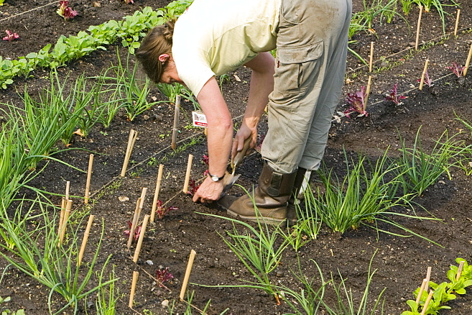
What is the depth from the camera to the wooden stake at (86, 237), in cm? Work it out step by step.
Opposite edges: (91, 214), (77, 266)
Actual size parallel to the image plane ≈ 22.6 cm
Size in the image = √((91 − 77)² + (266 − 214)²) = 54 px
Focal length ≈ 1620 px
Distance from the camera = focal length × actual size / size in the image = 1620 × 22.6 / 54 = 678.0 cm
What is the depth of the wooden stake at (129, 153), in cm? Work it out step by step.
Opposite edges: (134, 130), (121, 177)
Actual size parallel to the image plane ≈ 24.1 cm
Size in the image = √((134 − 121)² + (177 − 130)²) = 49 px
Distance from the camera = focal length × actual size / size in the image = 1620 × 24.1 / 49 = 796.8 cm
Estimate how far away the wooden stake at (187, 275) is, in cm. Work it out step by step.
Opposite edges: (194, 249), (180, 300)
Actual size parallel to the image plane ≈ 21.4 cm
Size in the image = √((194 − 180)² + (300 − 249)²) = 53 px
Distance from the camera = focal length × actual size / size in the image = 1620 × 21.4 / 53 = 654.1 cm
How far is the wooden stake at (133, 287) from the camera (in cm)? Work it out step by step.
Opposite edges: (136, 270), (130, 308)
Actual size parallel to the image plane ≈ 15.5 cm
Size in the image = √((136 − 130)² + (308 − 270)²) = 38 px
Distance from the camera = focal length × actual size / size in the image = 1620 × 15.5 / 38 = 660.8 cm
